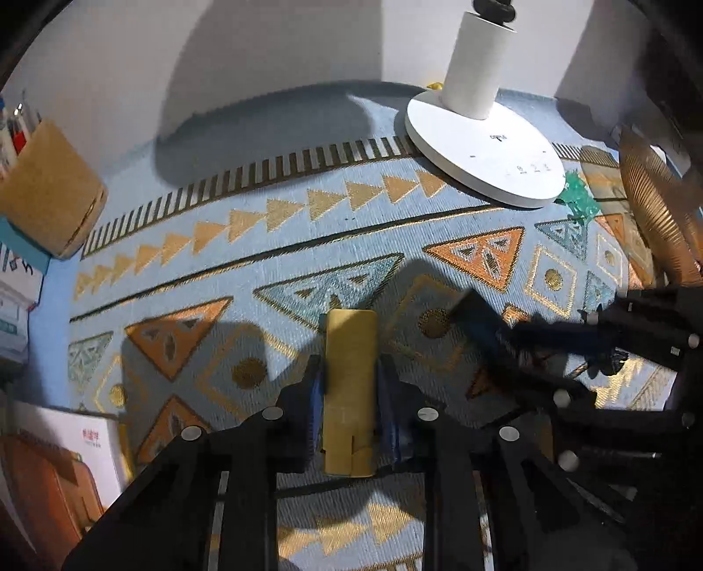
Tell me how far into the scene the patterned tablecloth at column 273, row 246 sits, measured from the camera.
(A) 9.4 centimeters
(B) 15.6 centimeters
(B) 15.6 centimeters
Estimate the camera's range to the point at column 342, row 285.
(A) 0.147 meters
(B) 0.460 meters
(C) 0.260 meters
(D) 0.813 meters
(A) 0.147 meters
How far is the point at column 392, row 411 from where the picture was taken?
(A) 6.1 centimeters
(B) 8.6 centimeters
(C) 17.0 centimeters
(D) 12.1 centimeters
(B) 8.6 centimeters
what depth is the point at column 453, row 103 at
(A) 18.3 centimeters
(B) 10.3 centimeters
(A) 18.3 centimeters
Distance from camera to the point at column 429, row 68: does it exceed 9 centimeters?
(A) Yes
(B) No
(A) Yes
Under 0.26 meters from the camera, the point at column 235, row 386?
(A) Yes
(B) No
(A) Yes
